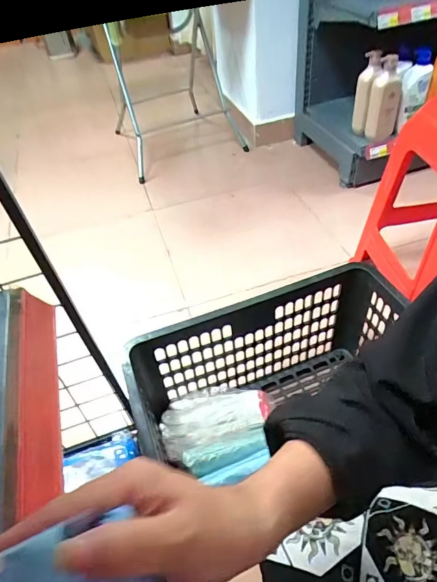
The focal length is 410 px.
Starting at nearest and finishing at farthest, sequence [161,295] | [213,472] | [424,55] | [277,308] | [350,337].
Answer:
[213,472], [277,308], [350,337], [424,55], [161,295]

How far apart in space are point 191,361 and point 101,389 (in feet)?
0.703

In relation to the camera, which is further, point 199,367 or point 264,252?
point 264,252

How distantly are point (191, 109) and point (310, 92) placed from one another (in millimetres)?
918

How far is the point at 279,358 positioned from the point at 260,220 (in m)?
0.836

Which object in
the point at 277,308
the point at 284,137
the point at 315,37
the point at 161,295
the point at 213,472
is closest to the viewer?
the point at 213,472

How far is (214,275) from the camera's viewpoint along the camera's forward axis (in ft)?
5.862

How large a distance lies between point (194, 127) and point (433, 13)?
897 mm

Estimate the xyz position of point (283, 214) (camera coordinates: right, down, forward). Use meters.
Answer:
(0.260, -0.304, 1.628)

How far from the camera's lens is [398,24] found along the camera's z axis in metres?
1.055

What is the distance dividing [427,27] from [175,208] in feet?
2.925

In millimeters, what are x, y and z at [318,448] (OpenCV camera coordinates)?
(72, 113, 294)

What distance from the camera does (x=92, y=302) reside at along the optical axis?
1884 millimetres

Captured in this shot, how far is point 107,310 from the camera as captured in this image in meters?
1.923

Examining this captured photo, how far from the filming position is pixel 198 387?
84.0 cm

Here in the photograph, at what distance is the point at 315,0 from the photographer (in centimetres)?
123.3

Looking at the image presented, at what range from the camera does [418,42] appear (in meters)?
1.101

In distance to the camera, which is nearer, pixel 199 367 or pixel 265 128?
pixel 199 367

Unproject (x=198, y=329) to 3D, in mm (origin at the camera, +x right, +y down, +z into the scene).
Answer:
(-34, 68, 715)

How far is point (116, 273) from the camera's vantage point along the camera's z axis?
5.767ft

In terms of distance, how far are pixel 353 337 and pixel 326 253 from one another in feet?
2.736

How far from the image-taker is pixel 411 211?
1.073 metres

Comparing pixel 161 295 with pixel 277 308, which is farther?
pixel 161 295
